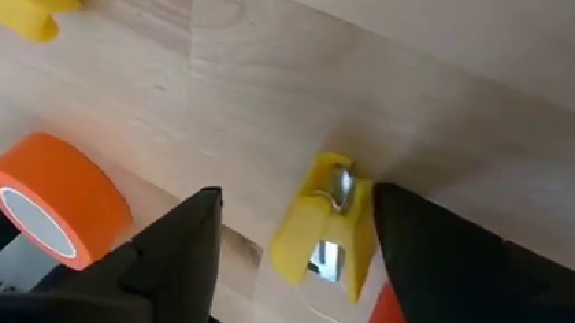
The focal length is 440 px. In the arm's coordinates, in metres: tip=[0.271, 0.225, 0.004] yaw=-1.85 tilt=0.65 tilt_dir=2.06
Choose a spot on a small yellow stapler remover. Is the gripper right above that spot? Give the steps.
Small yellow stapler remover: pixel (326, 236)
Where the gripper would land: (298, 202)
Offset right in the image ≈ 0.010 m
Offset up in the image ≈ 0.001 m
Image right, in the arm's axes = (cos(yaw), sin(yaw)) = (cos(-1.85), sin(-1.85)) = (-0.276, -0.961)
Image up, in the arm's axes = (-sin(yaw), cos(yaw)) = (0.961, -0.276)
Move = offset right × image right + offset up × image up = 0.010 × (-0.276, -0.961) + 0.001 × (0.961, -0.276) = (-0.002, -0.010) m
Goal = tip + move = (0.271, 0.225) + (-0.002, -0.010) = (0.269, 0.215) m
Distance to move = √((-0.002)² + (-0.010)²) = 0.010 m
Lined up (within 0.02 m)? 0.010 < 0.02, so yes
